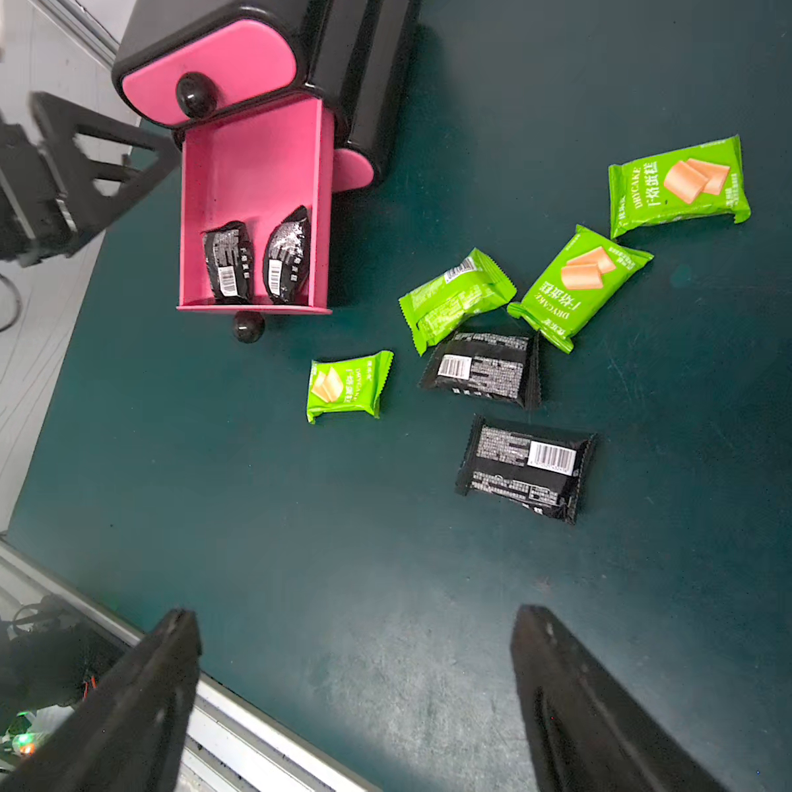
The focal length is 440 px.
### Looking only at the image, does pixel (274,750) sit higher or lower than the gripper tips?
lower

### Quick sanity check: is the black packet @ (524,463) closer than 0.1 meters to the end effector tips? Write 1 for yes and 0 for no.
0

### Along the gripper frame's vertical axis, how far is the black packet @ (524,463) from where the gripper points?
0.086 meters down

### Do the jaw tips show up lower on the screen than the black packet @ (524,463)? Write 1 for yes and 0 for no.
1

